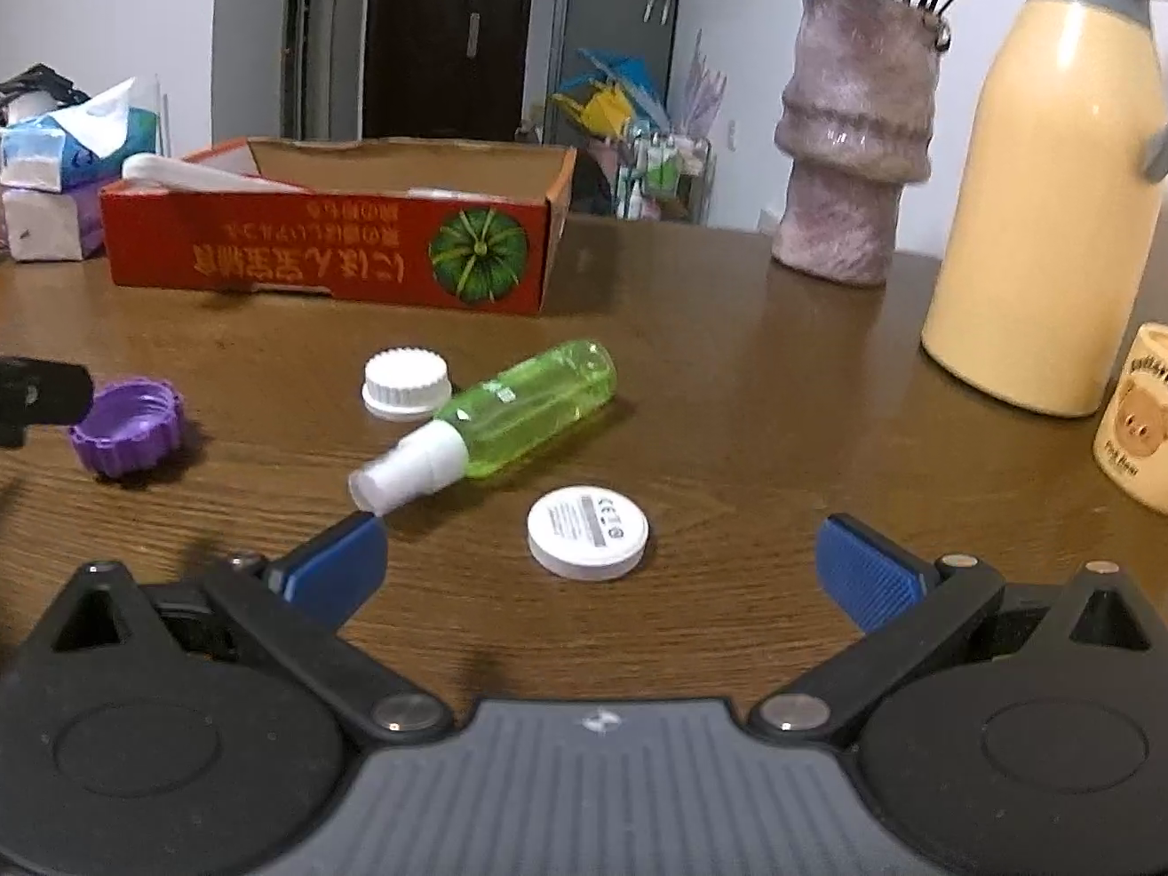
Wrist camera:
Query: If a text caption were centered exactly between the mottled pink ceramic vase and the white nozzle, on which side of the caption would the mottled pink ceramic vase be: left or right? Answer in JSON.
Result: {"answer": "right"}
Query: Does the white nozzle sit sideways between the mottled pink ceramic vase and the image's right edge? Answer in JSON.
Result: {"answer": "no"}
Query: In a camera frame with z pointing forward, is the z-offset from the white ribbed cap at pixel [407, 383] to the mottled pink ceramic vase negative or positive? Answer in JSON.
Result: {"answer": "positive"}
